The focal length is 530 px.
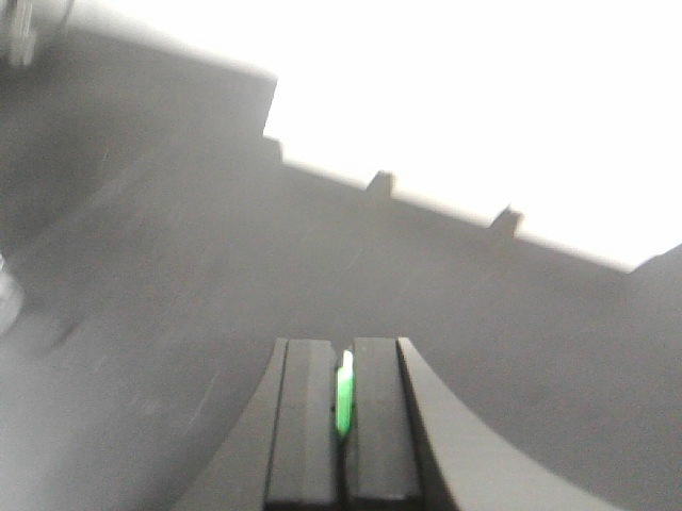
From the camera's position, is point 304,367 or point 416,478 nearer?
point 416,478

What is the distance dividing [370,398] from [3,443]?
0.446m

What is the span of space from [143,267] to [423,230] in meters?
0.318

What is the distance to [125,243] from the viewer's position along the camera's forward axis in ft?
1.951

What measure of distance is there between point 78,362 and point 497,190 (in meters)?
0.452

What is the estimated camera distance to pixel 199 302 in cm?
53.2

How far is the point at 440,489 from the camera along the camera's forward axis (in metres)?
0.069

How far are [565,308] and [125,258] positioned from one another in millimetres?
469

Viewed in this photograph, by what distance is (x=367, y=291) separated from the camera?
1.804 ft

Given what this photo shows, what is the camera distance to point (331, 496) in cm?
7.5

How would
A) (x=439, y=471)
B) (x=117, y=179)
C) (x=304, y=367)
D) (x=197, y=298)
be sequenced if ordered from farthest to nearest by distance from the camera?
(x=117, y=179)
(x=197, y=298)
(x=304, y=367)
(x=439, y=471)

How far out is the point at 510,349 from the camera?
0.500 m

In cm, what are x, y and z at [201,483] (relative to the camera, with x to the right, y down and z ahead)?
(-1.9, 3.3, 7.2)

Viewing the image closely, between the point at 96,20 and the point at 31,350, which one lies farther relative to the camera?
the point at 96,20

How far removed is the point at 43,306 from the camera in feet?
1.721

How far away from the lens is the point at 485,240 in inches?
24.17

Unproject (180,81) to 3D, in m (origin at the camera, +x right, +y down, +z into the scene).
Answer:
(-0.271, -0.266, 0.888)

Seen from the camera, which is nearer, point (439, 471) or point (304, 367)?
point (439, 471)

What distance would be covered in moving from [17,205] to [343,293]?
1.360 feet

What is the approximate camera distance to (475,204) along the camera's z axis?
0.617 metres

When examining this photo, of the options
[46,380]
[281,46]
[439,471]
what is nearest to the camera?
[439,471]

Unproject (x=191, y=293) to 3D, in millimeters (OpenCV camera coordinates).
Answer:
(-155, 56, 541)
